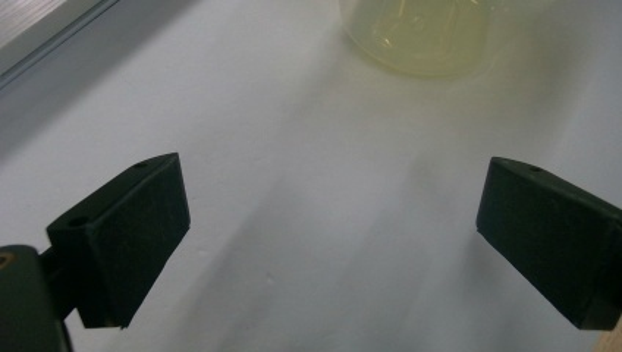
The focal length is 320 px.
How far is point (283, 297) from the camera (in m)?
0.11
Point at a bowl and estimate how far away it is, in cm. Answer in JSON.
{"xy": [421, 35], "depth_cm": 15.8}
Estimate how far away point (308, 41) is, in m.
0.16
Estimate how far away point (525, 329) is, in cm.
10.3
